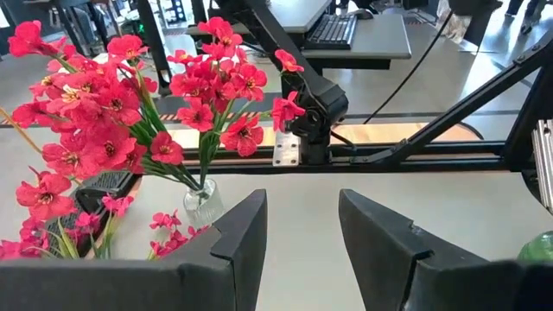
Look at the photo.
[INFO] the green vase above/below tool axis (wrist cam): Down by 152mm.
[INFO] the green vase left/right of gripper: Right.
[INFO] the green vase z distance from camera: 315mm.
